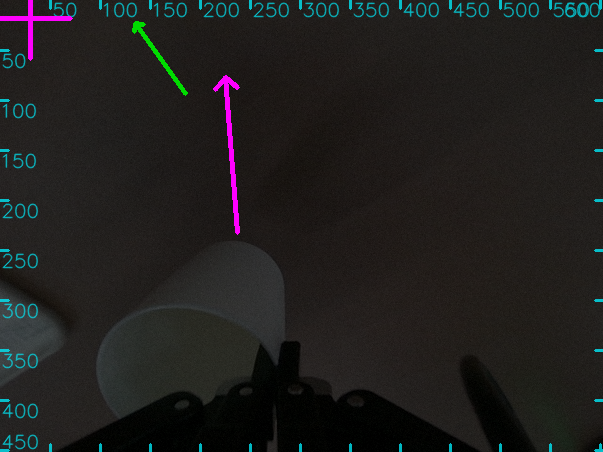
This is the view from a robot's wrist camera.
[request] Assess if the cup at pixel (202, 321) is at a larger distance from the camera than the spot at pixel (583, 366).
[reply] no
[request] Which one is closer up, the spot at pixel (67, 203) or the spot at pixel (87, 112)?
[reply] the spot at pixel (87, 112)
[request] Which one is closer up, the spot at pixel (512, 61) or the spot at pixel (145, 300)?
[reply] the spot at pixel (145, 300)
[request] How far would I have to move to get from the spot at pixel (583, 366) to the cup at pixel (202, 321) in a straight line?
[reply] 15.4 inches
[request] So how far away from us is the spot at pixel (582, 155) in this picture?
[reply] 9.4 inches
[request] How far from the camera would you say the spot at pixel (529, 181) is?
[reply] 9.8 inches
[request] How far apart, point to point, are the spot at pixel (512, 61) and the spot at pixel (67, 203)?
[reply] 11.9 inches
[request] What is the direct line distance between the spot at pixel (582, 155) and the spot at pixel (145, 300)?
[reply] 10.8 inches
